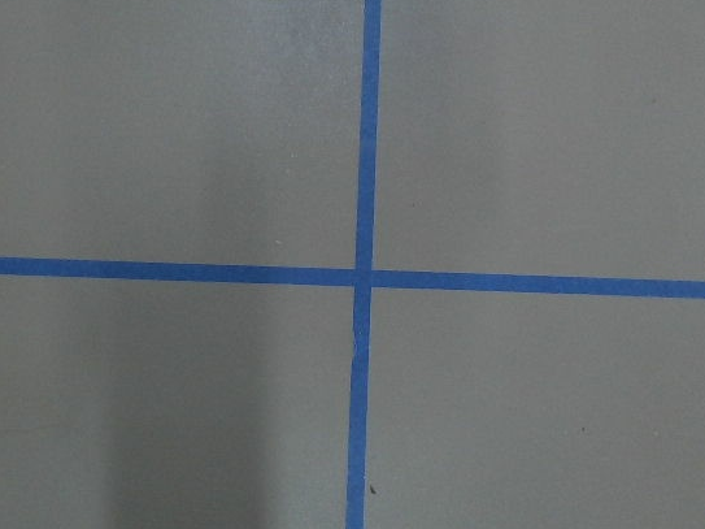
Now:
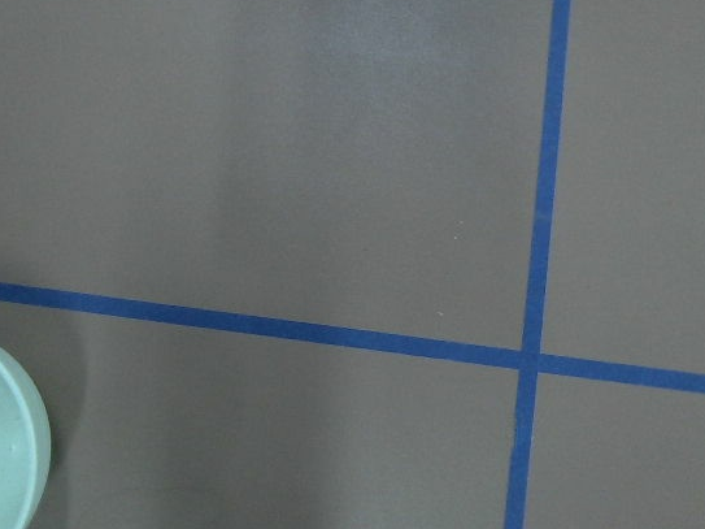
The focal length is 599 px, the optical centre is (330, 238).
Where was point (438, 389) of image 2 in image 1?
[280, 312]
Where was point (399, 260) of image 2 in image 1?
[236, 196]
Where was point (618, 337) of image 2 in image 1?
[443, 248]
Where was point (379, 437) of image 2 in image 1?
[229, 361]
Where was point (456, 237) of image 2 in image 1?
[287, 170]
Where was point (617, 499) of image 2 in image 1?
[452, 396]
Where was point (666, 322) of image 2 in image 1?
[486, 231]
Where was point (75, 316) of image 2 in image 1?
out of view
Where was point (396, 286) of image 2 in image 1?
[235, 221]
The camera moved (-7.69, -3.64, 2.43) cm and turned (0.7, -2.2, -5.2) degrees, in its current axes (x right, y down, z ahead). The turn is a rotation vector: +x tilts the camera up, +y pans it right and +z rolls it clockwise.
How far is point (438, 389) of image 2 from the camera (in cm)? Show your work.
Same point in image 1: (280, 312)
Lens distortion: small
Without the rotation = (280, 312) rotated by (-0.7, 2.2, 5.2) degrees = (296, 315)
Shift in x = 296 - 438 = -142 px
Pixels from centre = 296 - 330 = -34 px
Depth = (focal length * move right - pixels from centre * move ahead) / shift = (599 * (-7.69) - (-34) * 2.43) / (-142) = (-4606.31 - (-82.62)) / (-142) = -4523.69 / (-142) = 31.9 cm
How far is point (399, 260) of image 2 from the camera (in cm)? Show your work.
Same point in image 1: (236, 196)
Lens distortion: small
Without the rotation = (236, 196) rotated by (-0.7, 2.2, 5.2) degrees = (263, 196)
Shift in x = 263 - 399 = -136 px
Pixels from centre = 263 - 330 = -67 px
Depth = (focal length * move right - pixels from centre * move ahead) / shift = (599 * (-7.69) - (-67) * 2.43) / (-136) = (-4606.31 - (-162.81)) / (-136) = -4443.5 / (-136) = 32.7 cm
